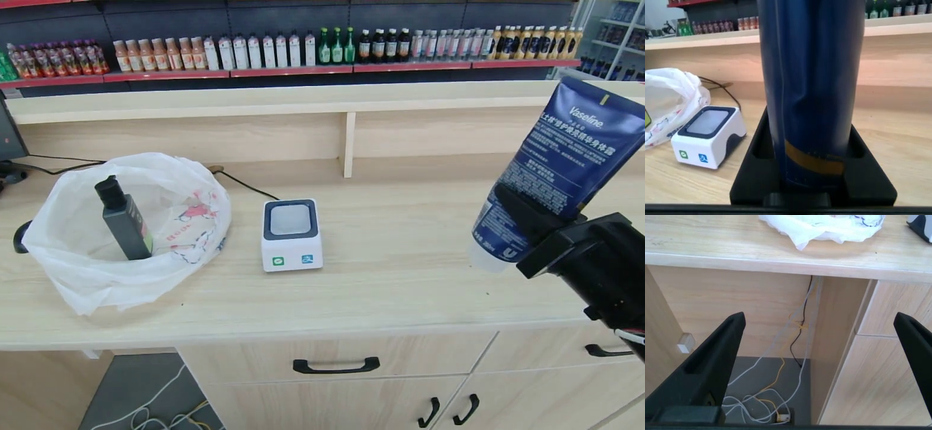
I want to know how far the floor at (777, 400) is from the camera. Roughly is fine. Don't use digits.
one thousand seventy-one millimetres
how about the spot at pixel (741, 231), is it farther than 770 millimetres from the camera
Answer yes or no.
no
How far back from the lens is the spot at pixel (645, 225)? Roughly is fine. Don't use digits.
three hundred eighty-eight millimetres
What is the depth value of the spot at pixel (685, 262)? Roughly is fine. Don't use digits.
three hundred twenty-four millimetres
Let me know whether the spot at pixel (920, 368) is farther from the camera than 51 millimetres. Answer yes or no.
yes
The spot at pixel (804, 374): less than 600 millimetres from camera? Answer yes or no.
no
